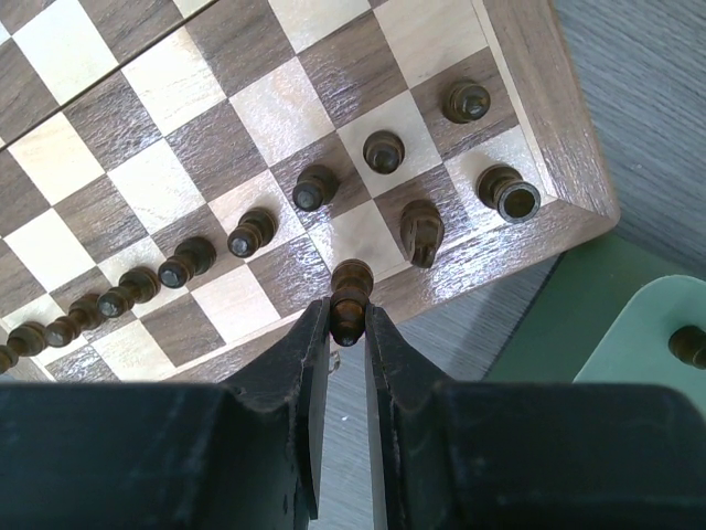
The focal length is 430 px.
So how far away from us is the spot at pixel [576, 99] in this picture?
Judging by eye, the spot at pixel [576, 99] is 15.3 centimetres from the camera.
Is the distance from the camera to the spot at pixel [302, 387] smaller than the distance from the camera to the spot at pixel [34, 98]?
yep
depth from camera for the spot at pixel [108, 56]
The spot at pixel [108, 56] has a depth from the camera of 15.9 centimetres.
Is it the case that the spot at pixel [559, 244] is closer to the camera than the spot at pixel [683, 417]?
nope
Tell me the distance from the camera to the spot at pixel [652, 360].
The picture puts the spot at pixel [652, 360] at a depth of 21.4 centimetres.
Let me check the distance from the spot at pixel [559, 244] to the spot at pixel [576, 99].
The spot at pixel [576, 99] lies at a distance from the spot at pixel [559, 244] of about 5.5 centimetres.
If you stretched a string from the spot at pixel [108, 56] straight to the spot at pixel [302, 387], how long would it be?
The distance separating the spot at pixel [108, 56] and the spot at pixel [302, 387] is roughly 15.1 centimetres.
